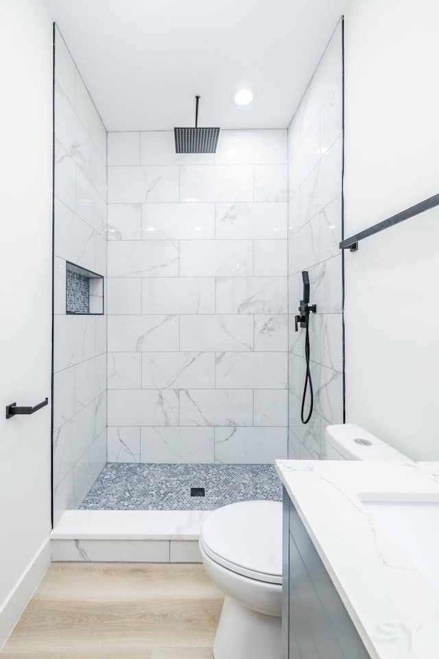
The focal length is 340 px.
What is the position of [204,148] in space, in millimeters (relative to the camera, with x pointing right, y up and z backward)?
(-105, 1284, -2402)

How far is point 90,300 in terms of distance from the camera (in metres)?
2.50

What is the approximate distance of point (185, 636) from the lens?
1306 millimetres

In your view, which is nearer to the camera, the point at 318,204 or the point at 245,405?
the point at 318,204

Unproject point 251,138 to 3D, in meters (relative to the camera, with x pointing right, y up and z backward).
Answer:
(0.24, 1.45, -2.57)

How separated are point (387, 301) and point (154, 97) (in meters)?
2.00

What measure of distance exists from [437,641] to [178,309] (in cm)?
233

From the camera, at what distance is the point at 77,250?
6.56 feet

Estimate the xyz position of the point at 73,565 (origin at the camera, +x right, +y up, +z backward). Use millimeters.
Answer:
(-715, -1154, -1651)

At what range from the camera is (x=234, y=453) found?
8.51ft

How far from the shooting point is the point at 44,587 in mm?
1521

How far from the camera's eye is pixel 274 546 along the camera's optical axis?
1.16m

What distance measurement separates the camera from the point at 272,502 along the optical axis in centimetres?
145

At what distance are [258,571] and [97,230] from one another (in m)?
2.17

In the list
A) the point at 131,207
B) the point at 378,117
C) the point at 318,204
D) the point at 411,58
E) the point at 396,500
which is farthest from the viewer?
the point at 131,207

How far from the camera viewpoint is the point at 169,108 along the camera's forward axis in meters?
2.33

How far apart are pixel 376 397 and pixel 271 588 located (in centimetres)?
76

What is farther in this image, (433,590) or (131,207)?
(131,207)

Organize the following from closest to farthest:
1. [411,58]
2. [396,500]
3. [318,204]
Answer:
[396,500] < [411,58] < [318,204]

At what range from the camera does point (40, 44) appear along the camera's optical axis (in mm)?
1543

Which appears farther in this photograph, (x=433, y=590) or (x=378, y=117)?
(x=378, y=117)

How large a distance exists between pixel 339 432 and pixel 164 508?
1.19 metres

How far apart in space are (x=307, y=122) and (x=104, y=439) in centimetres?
260
